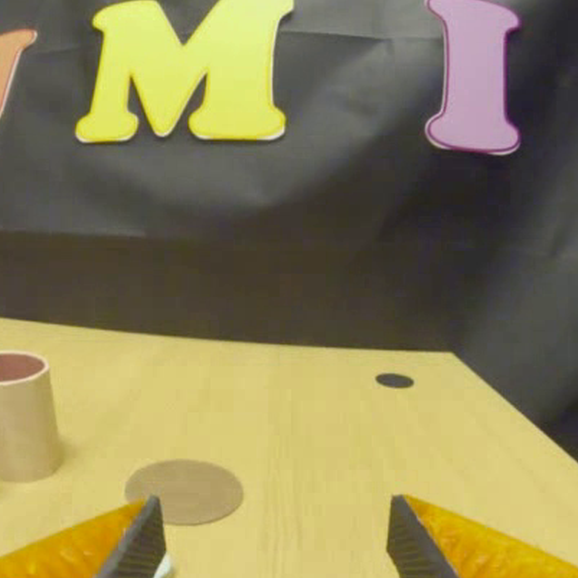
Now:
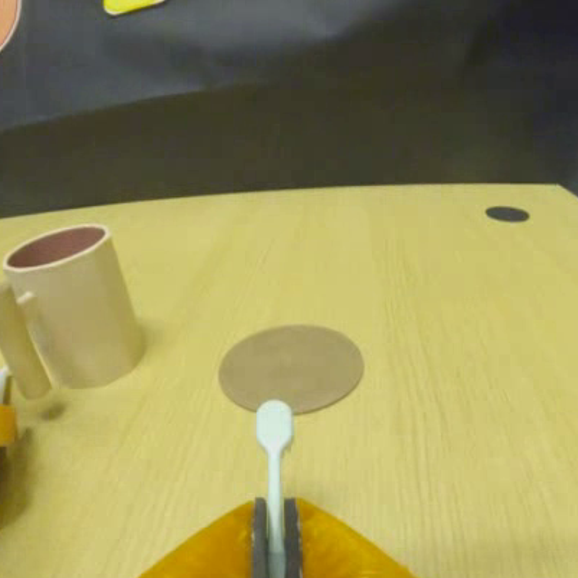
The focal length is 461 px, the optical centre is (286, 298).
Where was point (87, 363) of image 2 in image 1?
[16, 464]
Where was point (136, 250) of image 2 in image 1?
[66, 373]
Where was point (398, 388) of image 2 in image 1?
[266, 518]
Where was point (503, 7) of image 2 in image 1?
[423, 182]
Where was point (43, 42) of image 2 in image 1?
[16, 149]
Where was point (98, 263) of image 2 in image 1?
[36, 388]
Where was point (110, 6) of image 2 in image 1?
[81, 132]
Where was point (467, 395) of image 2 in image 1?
[323, 527]
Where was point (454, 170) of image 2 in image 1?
[355, 333]
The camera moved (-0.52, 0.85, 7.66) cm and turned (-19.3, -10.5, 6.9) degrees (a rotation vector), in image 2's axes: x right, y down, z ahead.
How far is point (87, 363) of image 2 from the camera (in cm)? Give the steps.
Same point in image 1: (16, 464)
Lens distortion: too large to triangulate
Depth ≈ 27.7 cm
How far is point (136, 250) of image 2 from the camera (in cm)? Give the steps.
Same point in image 1: (66, 373)
Lens distortion: too large to triangulate
Depth ≈ 52.3 cm
